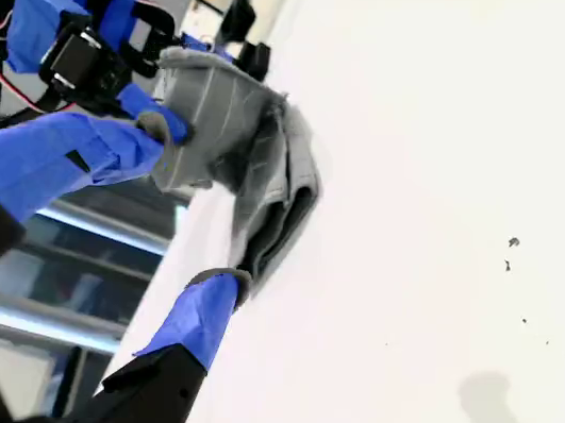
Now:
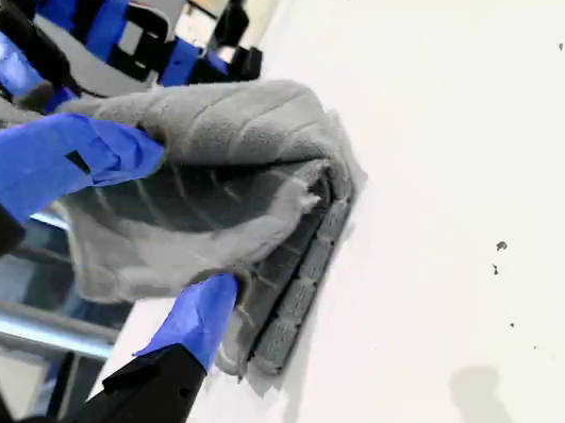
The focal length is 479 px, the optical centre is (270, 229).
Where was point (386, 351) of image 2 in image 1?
[391, 350]
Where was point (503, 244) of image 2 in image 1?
[516, 241]
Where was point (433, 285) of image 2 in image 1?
[440, 283]
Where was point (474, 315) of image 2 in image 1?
[482, 313]
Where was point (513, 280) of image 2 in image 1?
[524, 277]
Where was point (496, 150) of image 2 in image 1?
[507, 144]
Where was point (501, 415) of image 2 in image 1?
[510, 417]
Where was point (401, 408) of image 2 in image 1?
[406, 409]
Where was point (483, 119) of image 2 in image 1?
[494, 112]
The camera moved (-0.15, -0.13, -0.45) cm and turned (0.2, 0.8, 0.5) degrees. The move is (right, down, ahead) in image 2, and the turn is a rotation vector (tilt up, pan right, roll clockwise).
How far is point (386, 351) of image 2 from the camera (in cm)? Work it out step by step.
In image 1: (391, 350)
Lens distortion: small
Corrected for the turn = (391, 350) rotated by (-0.2, -0.8, -0.5) degrees = (385, 350)
Shift in x = 385 − 386 = -1 px, too small to triangulate
Depth ≈ 19.1 cm
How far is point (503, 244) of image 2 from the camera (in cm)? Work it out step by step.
In image 1: (516, 241)
Lens distortion: small
Corrected for the turn = (516, 241) rotated by (-0.2, -0.8, -0.5) degrees = (508, 240)
Shift in x = 508 − 503 = 5 px, too small to triangulate
Depth ≈ 16.1 cm
